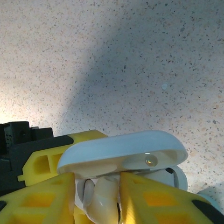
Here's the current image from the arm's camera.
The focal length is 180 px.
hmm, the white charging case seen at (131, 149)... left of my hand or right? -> Right.
